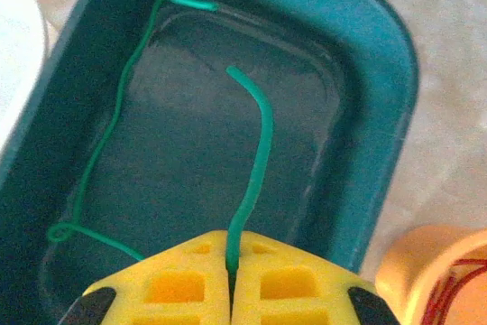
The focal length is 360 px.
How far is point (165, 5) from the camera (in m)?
0.224
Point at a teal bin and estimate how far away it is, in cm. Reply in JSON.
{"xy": [321, 43], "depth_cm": 21.4}
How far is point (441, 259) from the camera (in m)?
0.158
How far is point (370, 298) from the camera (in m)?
0.061
